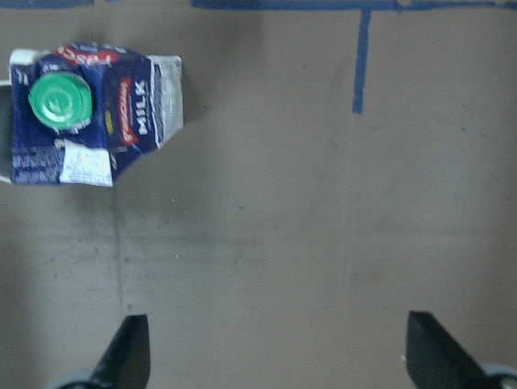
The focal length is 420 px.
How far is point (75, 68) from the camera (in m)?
0.236
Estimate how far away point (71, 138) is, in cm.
24.5
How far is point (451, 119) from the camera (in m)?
0.425
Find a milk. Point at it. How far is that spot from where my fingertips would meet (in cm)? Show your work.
Where the fingertips would meet: at (275, 324), depth ~ 16.0 cm
Milk: at (86, 130), depth ~ 24.1 cm
Ahead = object depth - fingertip depth = 24.1 - 16.0 = 8.1 cm
Right of the fingertips ~ -10.2 cm
Down from the fingertips ~ -8.1 cm
Total distance = sqrt(ahead**2 + right**2 + down**2) = sqrt(8.1**2 + (-10.2)**2 + (-8.1)**2) = 15.3 cm
